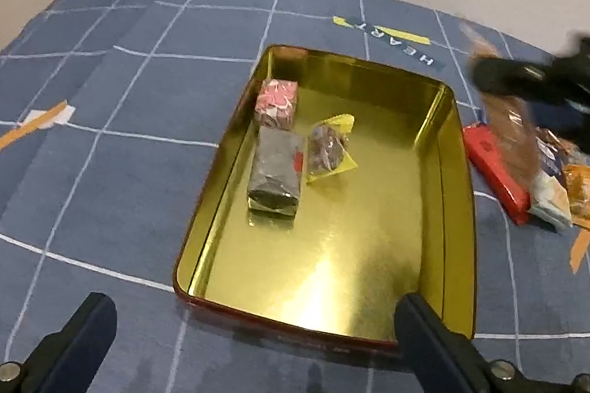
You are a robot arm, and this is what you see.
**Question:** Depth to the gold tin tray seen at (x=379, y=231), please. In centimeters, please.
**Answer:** 25.1cm

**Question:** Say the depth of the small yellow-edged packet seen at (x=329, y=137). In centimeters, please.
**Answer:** 26.3cm

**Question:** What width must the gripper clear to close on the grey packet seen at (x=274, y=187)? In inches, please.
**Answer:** 1.4in

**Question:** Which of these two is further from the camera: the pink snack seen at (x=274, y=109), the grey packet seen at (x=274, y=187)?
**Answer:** the pink snack

